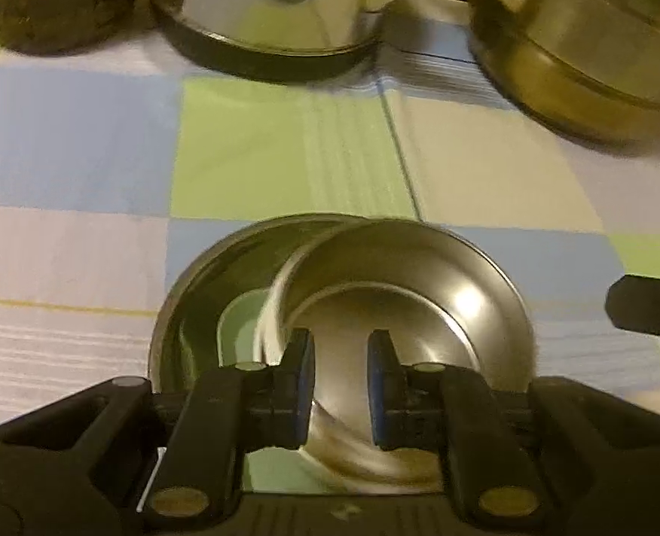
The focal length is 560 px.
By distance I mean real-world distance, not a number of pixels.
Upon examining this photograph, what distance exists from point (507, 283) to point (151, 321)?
19.6cm

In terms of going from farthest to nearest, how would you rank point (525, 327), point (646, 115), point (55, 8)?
point (646, 115)
point (55, 8)
point (525, 327)

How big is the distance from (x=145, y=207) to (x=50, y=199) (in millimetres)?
67

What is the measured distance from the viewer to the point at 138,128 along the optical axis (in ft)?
1.299

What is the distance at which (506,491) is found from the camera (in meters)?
0.065

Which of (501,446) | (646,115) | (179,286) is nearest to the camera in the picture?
(501,446)

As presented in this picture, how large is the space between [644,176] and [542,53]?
0.570 ft

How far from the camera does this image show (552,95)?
47.4 cm

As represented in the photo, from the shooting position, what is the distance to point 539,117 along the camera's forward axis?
0.513m

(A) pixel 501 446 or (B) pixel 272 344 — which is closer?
(A) pixel 501 446

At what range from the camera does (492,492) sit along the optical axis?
65mm

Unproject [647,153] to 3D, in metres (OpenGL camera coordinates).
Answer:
(0.345, 0.116, -0.531)

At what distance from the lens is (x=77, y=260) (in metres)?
0.323

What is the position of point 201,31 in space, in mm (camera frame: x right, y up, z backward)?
(-107, 193, -425)

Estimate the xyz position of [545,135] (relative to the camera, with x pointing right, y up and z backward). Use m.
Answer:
(0.208, 0.125, -0.503)

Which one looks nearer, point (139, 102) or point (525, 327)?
point (525, 327)

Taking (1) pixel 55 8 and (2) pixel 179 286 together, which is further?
(1) pixel 55 8

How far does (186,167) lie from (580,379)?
0.312 meters

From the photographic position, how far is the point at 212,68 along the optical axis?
45.1 cm

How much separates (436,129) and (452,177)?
5.6 centimetres

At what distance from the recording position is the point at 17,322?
0.951 ft

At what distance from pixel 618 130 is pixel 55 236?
491 millimetres

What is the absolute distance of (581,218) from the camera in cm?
44.5
